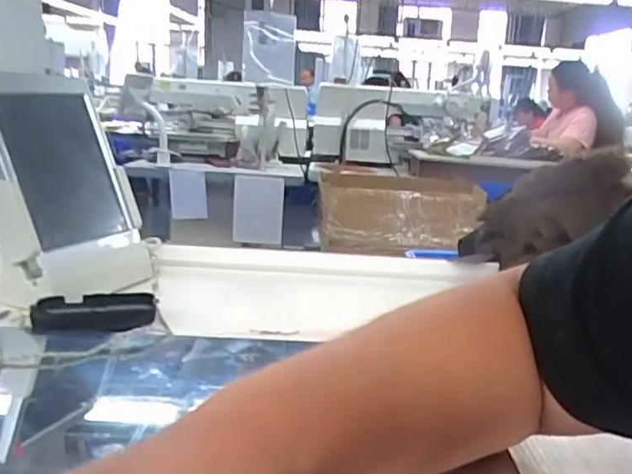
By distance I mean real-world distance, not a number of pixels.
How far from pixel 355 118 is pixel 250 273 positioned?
2.04 meters

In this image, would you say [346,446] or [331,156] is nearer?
[346,446]

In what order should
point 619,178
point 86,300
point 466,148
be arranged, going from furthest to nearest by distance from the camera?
point 466,148 > point 619,178 > point 86,300

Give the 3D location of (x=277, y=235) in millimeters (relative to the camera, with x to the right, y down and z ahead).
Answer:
(-178, -6, 2782)

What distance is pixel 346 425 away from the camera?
0.28 meters

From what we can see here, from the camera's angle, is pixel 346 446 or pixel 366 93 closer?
pixel 346 446

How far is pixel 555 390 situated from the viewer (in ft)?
1.10

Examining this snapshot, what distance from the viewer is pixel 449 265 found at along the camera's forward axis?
809mm

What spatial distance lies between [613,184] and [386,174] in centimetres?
187.6

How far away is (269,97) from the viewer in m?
2.66

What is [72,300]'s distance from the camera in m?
0.61

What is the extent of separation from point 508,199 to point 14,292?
63.6cm

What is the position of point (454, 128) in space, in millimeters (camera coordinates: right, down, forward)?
(659, -518, 2755)

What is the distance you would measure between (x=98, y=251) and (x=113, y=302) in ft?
0.30

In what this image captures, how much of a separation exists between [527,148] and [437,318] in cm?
207.1

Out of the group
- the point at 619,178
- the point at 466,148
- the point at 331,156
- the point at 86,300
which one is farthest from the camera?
the point at 331,156

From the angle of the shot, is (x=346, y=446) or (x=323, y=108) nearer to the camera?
(x=346, y=446)

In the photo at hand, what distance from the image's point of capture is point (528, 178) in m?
0.82

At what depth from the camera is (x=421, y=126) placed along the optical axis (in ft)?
8.82

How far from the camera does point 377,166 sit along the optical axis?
2.71 metres

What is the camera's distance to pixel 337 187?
7.179 ft

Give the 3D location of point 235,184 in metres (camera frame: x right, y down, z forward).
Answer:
(-0.343, -0.223, 2.541)

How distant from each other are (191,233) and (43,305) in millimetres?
2029
